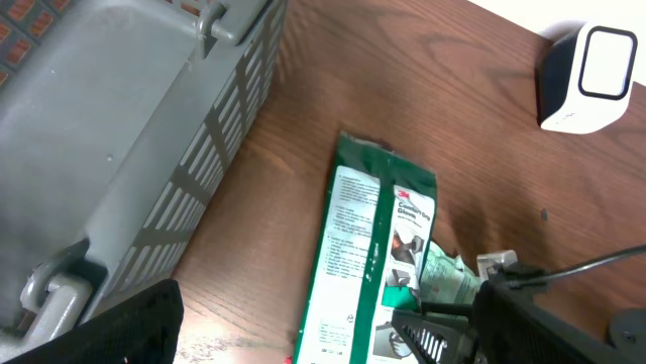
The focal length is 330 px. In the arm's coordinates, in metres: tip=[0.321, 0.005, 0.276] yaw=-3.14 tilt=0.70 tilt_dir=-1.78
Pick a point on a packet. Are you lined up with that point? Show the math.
Packet: pixel (382, 190)
Where the gripper would land if lowered vertically: (279, 267)
Gap right in the image ≈ 0.112 m
Gap up in the image ≈ 0.087 m
Image right, in the arm's axes = (cos(yaw), sin(yaw)) = (cos(-3.14), sin(-3.14)) = (-1.000, -0.002)
Image up, in the arm's axes = (-sin(yaw), cos(yaw)) = (0.002, -1.000)
Move = gap right × image right + gap up × image up = 0.112 × (-1.000, -0.002) + 0.087 × (0.002, -1.000) = (-0.112, -0.087) m
Target = tip + move = (0.321, 0.005) + (-0.112, -0.087) = (0.209, -0.082) m
Length of the move = √((-0.112)² + (-0.087)²) = 0.142 m
Lined up (within 0.02 m)? 0.142 ≥ 0.02, so no
